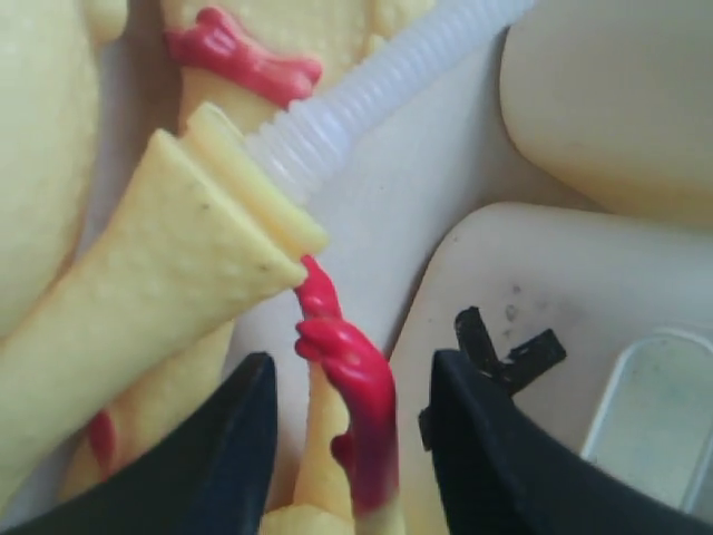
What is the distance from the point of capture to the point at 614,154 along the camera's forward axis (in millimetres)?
208

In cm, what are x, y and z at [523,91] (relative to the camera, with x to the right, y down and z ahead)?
(6.9, -6.3, 22.7)

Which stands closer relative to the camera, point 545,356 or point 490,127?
point 545,356

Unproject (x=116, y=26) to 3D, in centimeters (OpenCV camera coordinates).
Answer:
(-4.4, -4.0, 10.3)

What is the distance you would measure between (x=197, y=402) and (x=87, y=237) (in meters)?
0.055

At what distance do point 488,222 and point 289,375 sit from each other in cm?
10.2

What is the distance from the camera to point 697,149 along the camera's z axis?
0.181 metres

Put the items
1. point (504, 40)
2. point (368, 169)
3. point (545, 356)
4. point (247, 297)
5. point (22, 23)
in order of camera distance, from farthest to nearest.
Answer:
point (504, 40)
point (368, 169)
point (545, 356)
point (247, 297)
point (22, 23)

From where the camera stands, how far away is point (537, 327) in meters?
0.186

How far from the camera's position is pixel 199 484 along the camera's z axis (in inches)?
2.74

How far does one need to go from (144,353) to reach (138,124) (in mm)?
75

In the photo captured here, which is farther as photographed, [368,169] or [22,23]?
[368,169]

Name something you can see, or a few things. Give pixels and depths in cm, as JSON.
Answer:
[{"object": "white ribbed tube", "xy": [368, 96], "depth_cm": 10.9}]

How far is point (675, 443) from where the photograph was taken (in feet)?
0.484

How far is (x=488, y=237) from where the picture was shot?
0.724 ft

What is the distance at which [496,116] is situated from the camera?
244 millimetres

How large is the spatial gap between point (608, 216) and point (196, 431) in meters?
0.178

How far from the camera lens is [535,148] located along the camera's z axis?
0.789 ft
